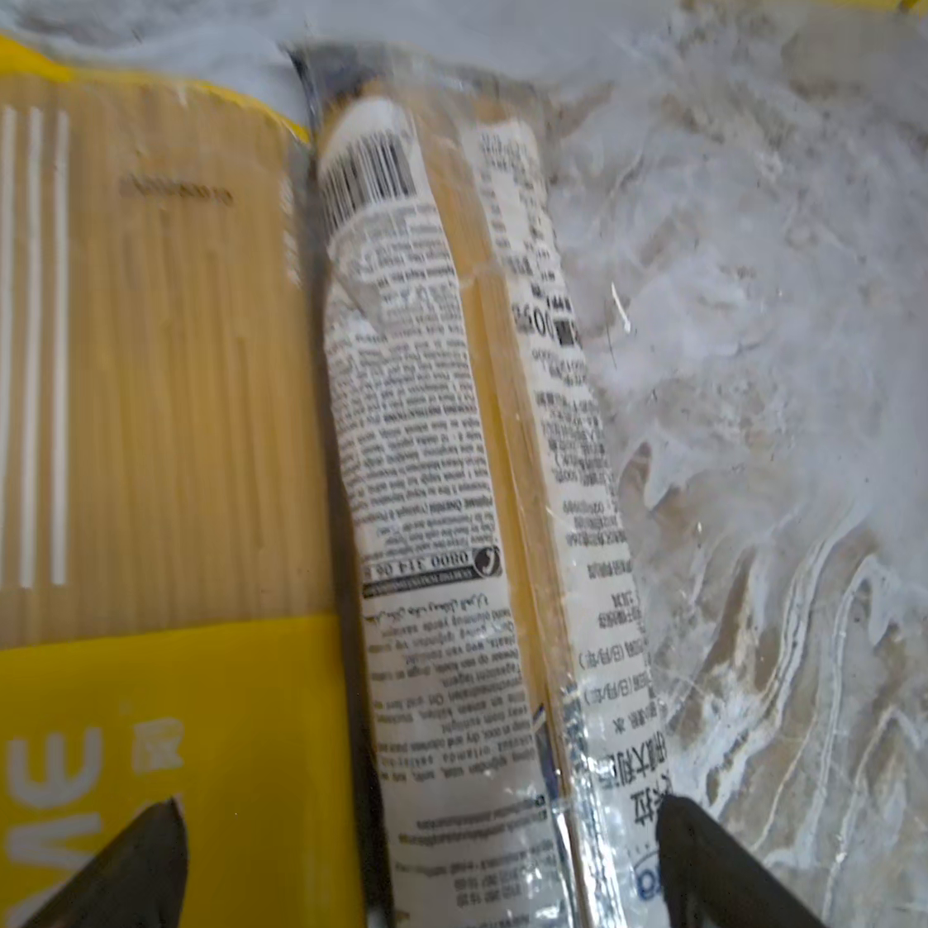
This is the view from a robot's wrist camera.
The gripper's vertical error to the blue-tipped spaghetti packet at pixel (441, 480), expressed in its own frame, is 0.036m up.
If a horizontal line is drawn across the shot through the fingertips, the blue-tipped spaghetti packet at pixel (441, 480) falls above it.
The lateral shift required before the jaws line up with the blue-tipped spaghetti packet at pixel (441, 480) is 0.005m right.
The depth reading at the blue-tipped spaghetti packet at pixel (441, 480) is 0.134m.
